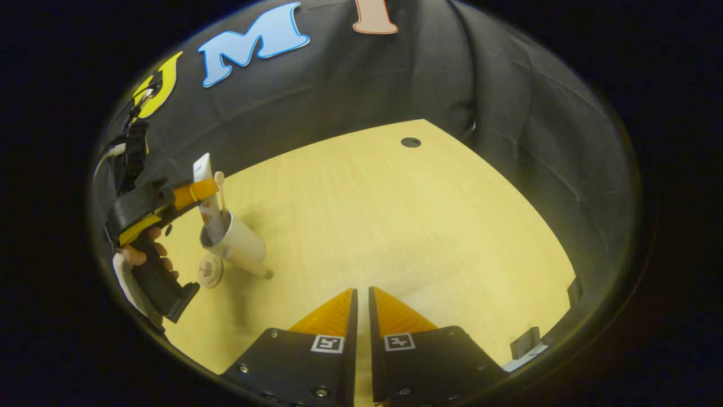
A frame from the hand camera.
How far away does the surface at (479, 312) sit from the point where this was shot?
Approx. 18 cm.
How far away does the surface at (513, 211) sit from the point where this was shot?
Approx. 26 cm.
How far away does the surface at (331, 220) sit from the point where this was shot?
Approx. 31 cm.
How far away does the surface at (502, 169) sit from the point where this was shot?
Approx. 49 cm.
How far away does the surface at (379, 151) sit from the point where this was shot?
Approx. 42 cm.
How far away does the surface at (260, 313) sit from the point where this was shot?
Approx. 22 cm.
